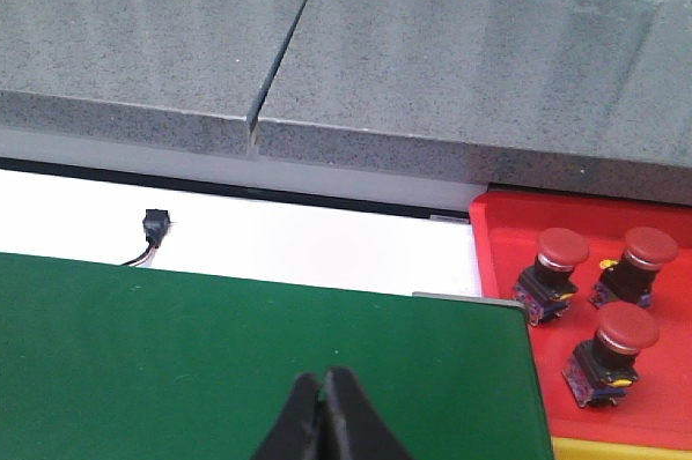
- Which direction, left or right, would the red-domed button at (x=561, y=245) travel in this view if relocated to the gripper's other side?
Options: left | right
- left
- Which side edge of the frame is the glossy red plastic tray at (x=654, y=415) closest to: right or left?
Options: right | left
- right
